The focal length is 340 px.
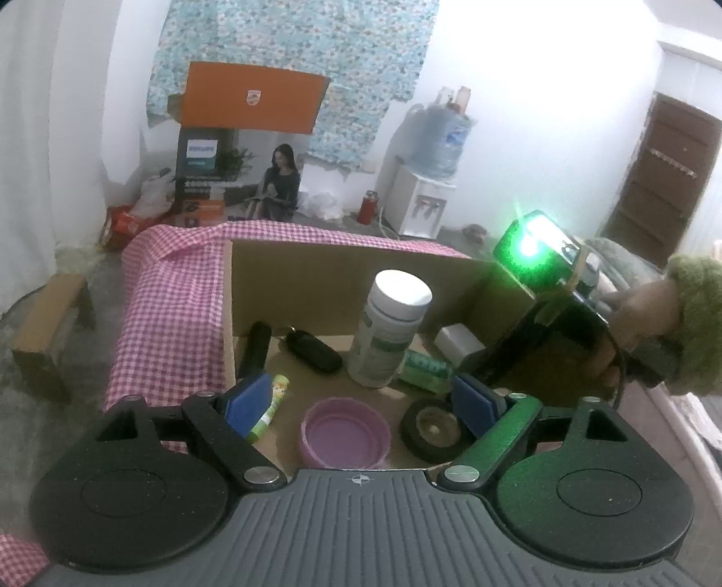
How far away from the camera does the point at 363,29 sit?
1.26 metres

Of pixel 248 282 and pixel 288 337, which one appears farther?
pixel 288 337

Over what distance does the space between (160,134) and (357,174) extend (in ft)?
3.47

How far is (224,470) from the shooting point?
0.06m

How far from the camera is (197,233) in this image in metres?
0.41

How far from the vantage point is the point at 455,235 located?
2.04 meters

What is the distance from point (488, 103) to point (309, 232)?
5.732ft

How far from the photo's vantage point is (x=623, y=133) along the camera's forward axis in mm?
1925

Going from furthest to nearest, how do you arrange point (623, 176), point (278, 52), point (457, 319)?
1. point (623, 176)
2. point (278, 52)
3. point (457, 319)

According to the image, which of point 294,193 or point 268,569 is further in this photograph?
point 294,193

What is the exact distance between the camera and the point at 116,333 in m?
0.73

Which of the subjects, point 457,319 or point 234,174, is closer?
point 457,319

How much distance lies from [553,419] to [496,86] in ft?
6.84

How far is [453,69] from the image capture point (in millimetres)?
1483

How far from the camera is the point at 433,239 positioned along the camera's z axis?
6.206ft

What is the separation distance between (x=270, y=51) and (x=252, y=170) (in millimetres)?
775

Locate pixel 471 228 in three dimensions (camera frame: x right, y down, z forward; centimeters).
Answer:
(70.4, -45.2, 211.4)

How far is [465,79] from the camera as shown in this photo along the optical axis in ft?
5.02

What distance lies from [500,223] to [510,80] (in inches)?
38.91

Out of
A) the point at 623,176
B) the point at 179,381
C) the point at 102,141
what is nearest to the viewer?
the point at 179,381

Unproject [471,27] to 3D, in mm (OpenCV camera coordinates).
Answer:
(583, -1464, 1331)

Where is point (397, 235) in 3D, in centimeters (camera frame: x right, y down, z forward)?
(18.0, -33.7, 179.6)

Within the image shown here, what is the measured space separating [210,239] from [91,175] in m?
0.95
